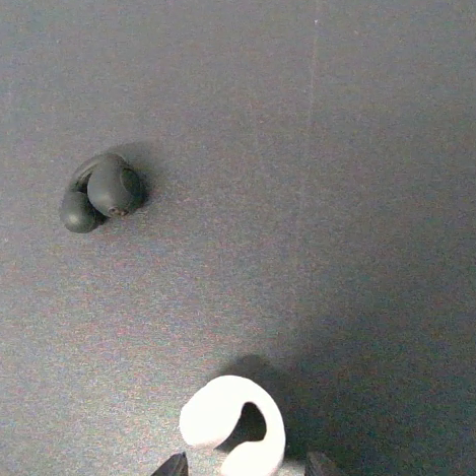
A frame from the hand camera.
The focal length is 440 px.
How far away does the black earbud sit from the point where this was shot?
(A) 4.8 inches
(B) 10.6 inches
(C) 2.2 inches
(A)

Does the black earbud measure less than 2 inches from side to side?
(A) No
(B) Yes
(B)

